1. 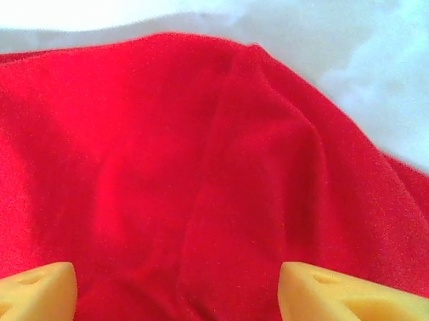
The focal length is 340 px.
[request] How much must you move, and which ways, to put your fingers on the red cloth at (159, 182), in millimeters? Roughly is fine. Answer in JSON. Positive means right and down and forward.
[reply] {"right_mm": -7, "down_mm": -2, "forward_mm": 50}
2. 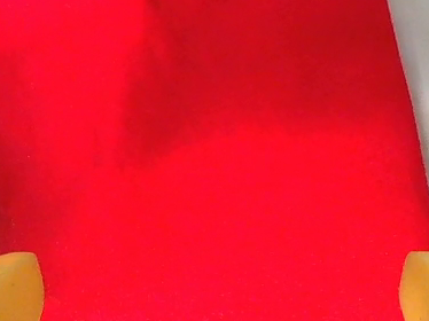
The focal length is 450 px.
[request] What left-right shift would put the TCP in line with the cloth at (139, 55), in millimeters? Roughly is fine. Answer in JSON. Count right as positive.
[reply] {"right_mm": -35}
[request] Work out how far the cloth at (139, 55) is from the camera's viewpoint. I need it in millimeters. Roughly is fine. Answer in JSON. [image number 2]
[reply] {"value_mm": 199}
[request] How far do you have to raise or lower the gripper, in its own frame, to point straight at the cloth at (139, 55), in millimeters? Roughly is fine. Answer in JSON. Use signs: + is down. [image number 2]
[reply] {"down_mm": -5}
